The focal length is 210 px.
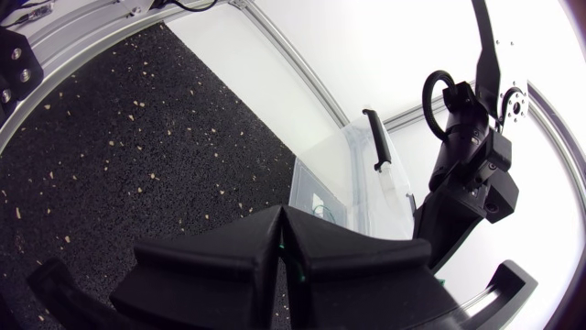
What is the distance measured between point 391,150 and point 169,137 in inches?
15.72

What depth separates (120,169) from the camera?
156mm

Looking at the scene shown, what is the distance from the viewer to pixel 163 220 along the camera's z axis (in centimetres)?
17.7

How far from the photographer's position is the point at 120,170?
0.156 metres

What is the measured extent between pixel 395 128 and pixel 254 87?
0.591 meters

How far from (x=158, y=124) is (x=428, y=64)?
0.790 meters

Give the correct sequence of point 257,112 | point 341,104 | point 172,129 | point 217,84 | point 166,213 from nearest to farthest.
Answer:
point 166,213 < point 172,129 < point 217,84 < point 257,112 < point 341,104

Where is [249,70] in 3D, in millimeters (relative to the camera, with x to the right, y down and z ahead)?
(-76, -186, 427)

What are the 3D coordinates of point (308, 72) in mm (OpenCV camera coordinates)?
(79, -272, 653)

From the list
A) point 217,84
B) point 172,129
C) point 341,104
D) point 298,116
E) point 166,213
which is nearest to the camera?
point 166,213

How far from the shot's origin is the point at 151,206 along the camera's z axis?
0.171m

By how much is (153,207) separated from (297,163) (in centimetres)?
28.2

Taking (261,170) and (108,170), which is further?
(261,170)

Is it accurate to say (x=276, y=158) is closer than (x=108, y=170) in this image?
No

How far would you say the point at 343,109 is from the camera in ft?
2.516

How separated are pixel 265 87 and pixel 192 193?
1.034 feet

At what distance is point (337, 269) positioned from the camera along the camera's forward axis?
3.7 cm

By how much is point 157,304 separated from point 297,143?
0.451 metres

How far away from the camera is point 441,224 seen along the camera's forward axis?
0.387 ft

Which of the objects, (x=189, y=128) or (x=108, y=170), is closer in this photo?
(x=108, y=170)

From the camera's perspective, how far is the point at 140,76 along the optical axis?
0.201 m

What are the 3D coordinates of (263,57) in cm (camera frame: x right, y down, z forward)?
(-5.5, -25.7, 50.6)

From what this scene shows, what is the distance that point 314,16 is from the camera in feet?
1.779
